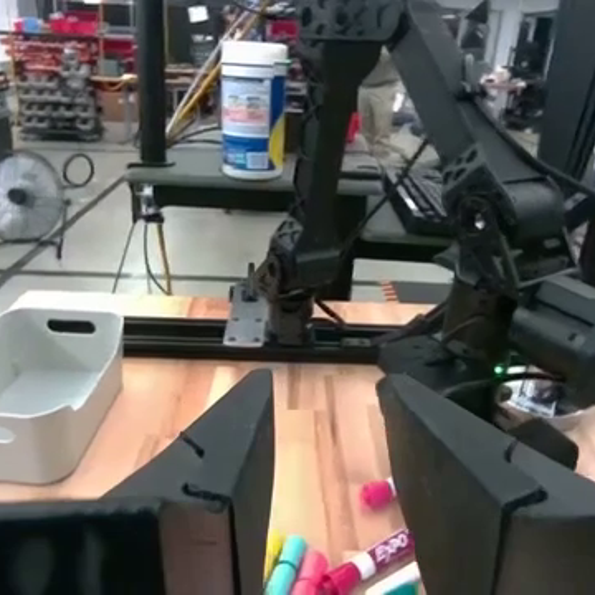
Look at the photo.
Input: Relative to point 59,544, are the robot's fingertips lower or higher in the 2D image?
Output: higher
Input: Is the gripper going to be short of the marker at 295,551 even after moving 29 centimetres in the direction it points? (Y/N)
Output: N
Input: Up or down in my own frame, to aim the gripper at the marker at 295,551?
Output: down
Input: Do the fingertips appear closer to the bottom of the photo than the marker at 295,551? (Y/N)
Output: N
